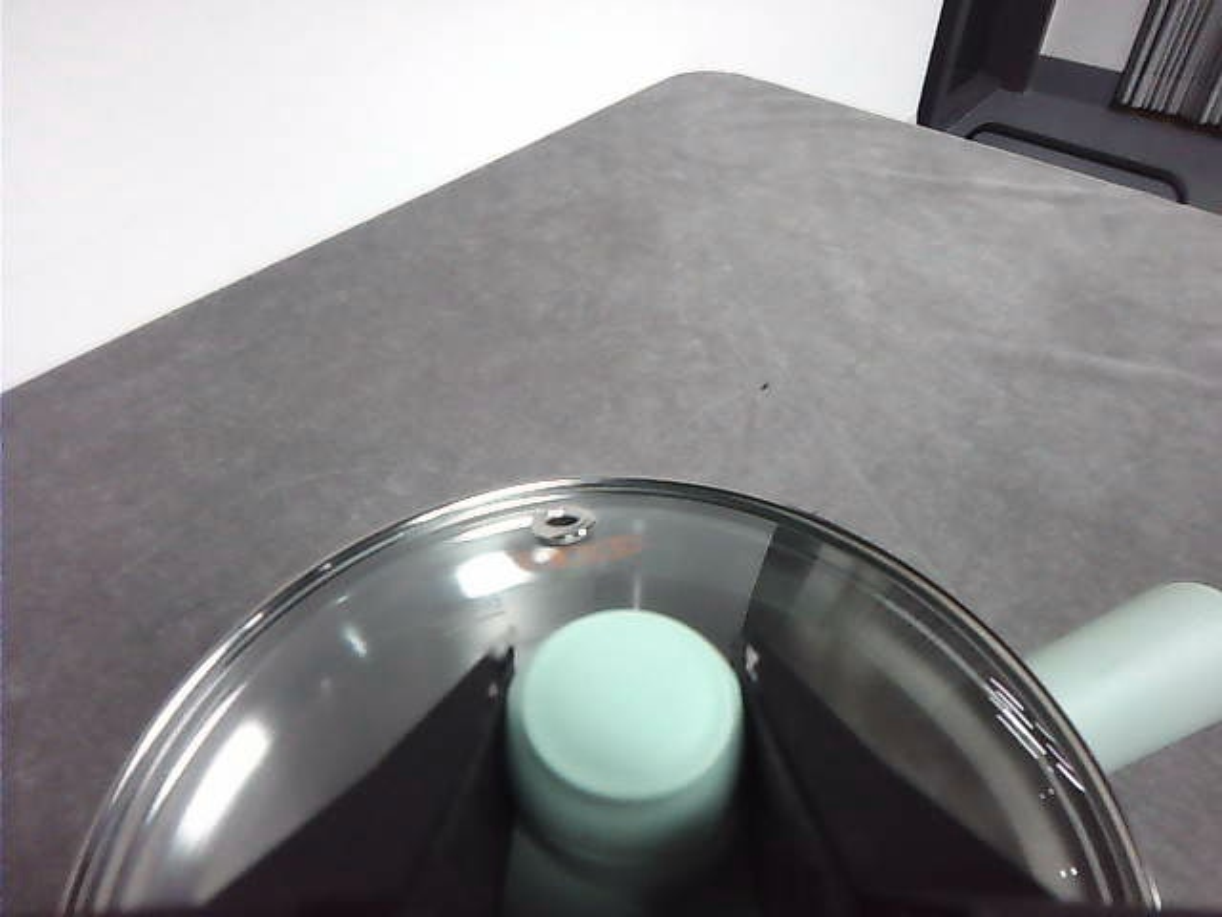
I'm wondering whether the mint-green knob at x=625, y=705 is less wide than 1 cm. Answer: No.
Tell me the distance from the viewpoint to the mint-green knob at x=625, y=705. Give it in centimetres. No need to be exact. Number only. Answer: 11
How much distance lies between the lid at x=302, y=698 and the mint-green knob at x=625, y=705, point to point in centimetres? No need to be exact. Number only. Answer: 9
